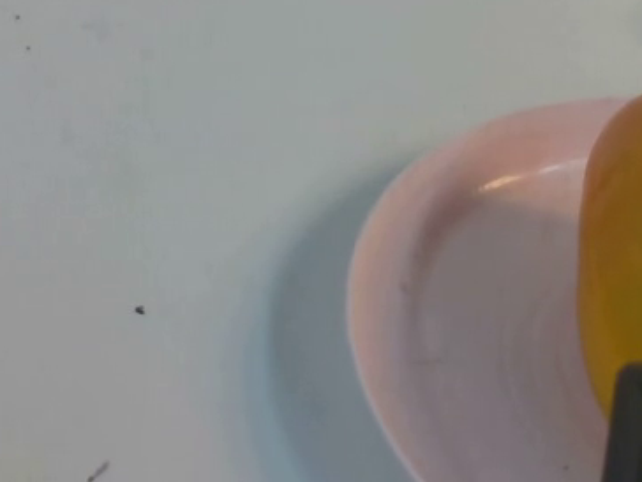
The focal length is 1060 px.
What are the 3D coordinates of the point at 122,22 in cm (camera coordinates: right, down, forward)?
(-7.3, -8.1, 39.1)

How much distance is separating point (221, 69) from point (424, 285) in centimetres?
12.5

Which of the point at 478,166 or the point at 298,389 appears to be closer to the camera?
the point at 298,389

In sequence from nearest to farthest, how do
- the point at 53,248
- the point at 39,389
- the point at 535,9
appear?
the point at 39,389
the point at 53,248
the point at 535,9

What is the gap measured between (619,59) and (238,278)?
0.561 feet

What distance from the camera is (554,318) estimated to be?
0.285 m

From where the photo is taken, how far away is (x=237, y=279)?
0.295m

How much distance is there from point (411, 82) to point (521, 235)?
85 millimetres

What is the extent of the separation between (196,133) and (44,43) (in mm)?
78

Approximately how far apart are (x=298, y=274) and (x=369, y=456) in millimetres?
63

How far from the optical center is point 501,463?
0.252 m

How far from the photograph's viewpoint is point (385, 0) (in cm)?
40.6

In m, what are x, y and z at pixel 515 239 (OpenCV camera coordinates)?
(0.056, -0.001, 0.306)

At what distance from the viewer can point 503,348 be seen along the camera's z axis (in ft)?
0.908

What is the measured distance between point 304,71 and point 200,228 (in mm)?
87

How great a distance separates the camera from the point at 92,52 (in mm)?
376

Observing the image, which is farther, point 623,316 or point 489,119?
point 489,119

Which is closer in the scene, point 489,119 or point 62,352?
point 62,352

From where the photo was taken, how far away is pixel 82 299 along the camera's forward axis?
0.289 m

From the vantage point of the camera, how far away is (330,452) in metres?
0.255

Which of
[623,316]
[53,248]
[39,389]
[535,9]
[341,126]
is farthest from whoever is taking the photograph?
[535,9]

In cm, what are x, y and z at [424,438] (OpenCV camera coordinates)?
(2.4, 4.7, 25.4)

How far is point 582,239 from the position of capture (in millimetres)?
253
